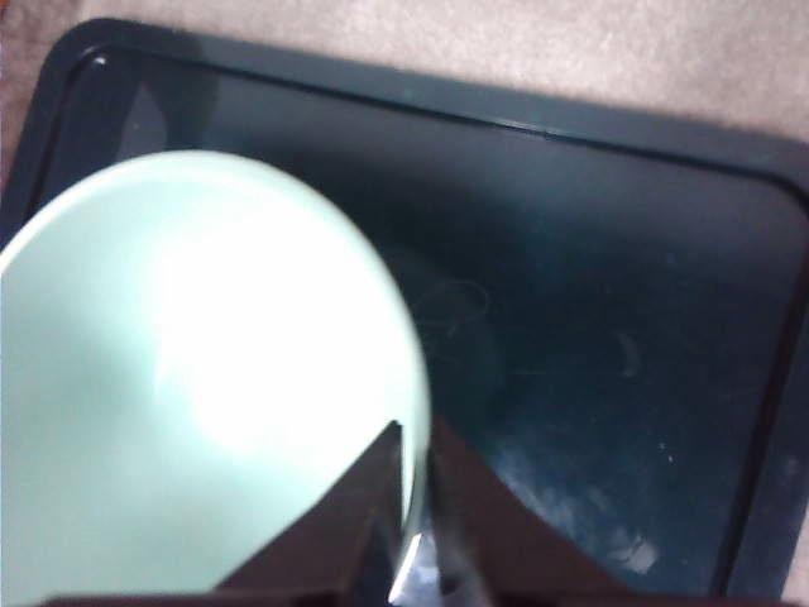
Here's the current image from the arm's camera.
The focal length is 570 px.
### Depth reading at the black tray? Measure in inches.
6.2 inches

